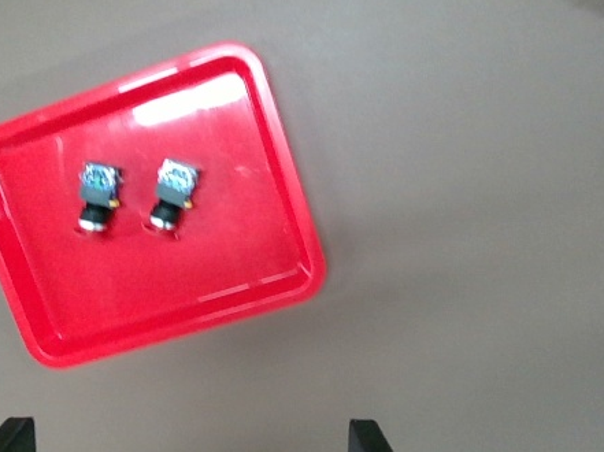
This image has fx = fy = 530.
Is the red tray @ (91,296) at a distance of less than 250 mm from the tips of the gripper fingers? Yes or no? No
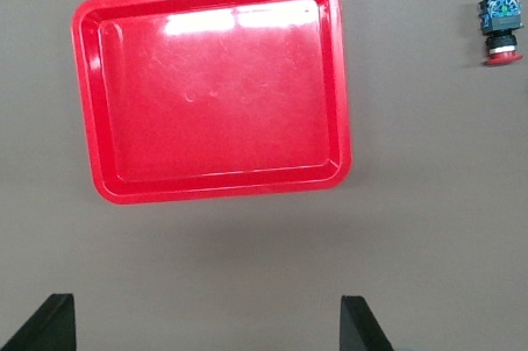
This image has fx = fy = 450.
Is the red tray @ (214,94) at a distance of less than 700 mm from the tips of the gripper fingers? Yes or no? Yes
